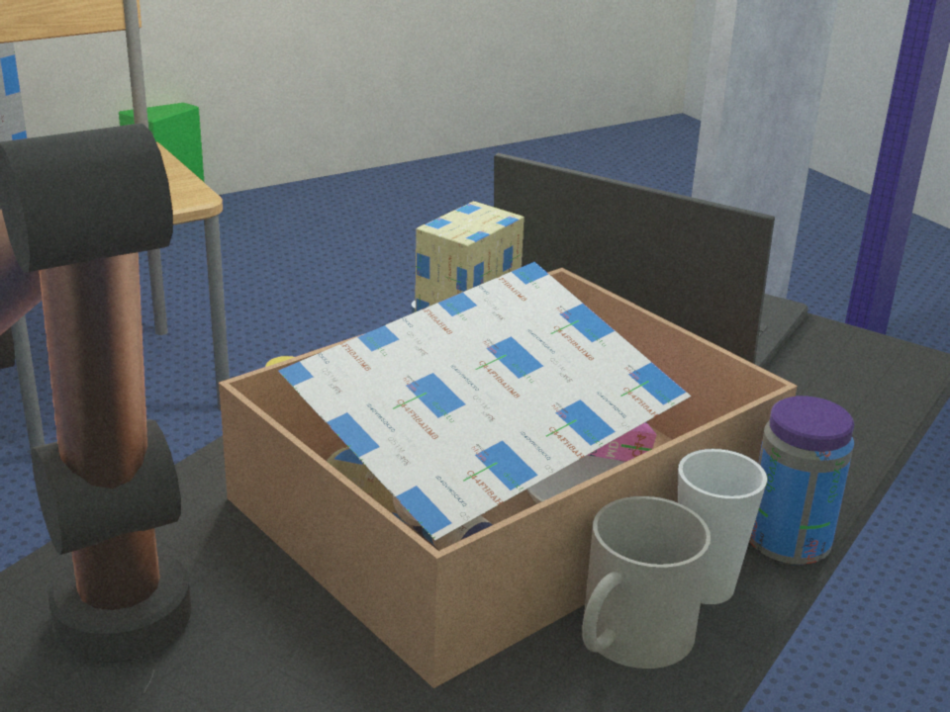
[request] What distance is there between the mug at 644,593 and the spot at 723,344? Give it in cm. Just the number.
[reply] 46.5
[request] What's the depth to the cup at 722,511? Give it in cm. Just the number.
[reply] 95.8
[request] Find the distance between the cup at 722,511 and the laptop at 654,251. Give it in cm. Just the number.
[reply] 41.3
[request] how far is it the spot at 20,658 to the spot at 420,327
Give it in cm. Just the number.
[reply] 42.4
